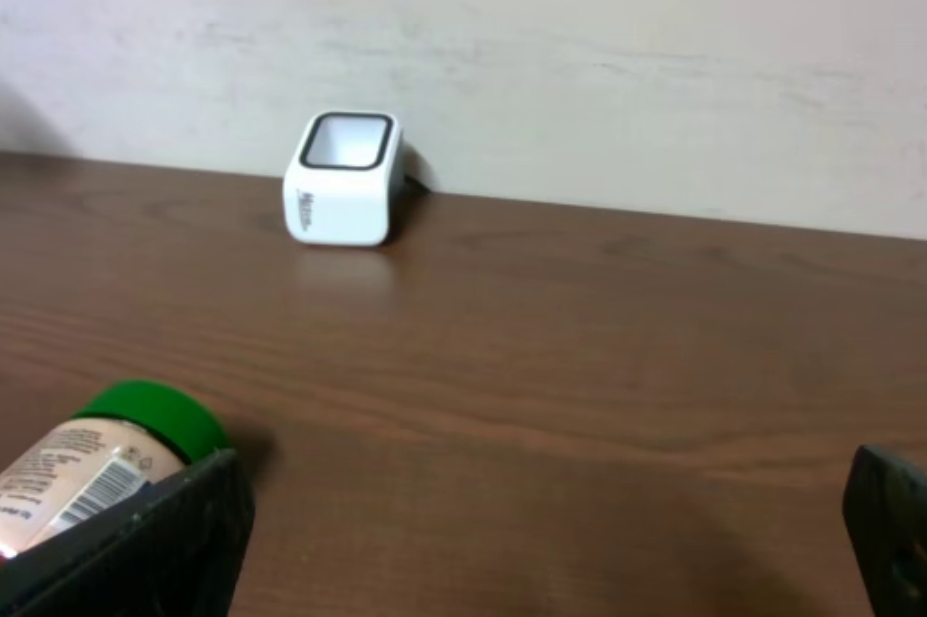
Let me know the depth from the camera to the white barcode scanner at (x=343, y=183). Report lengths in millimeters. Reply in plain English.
The distance between the lens and the white barcode scanner at (x=343, y=183) is 481 millimeters.
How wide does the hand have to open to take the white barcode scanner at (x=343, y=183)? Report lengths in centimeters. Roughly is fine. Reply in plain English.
The real-world width of the white barcode scanner at (x=343, y=183) is close to 9 centimeters.
